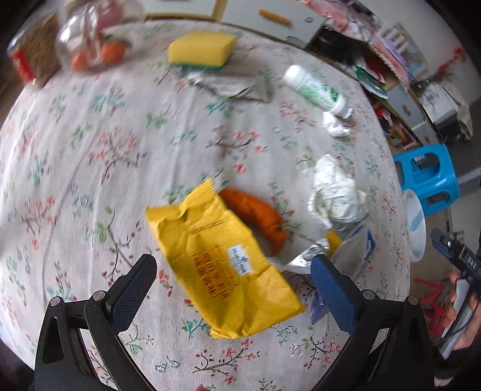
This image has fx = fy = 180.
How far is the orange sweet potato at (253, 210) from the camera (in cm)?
15.6
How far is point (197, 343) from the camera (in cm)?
11.7
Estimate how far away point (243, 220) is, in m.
0.149
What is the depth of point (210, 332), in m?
0.123
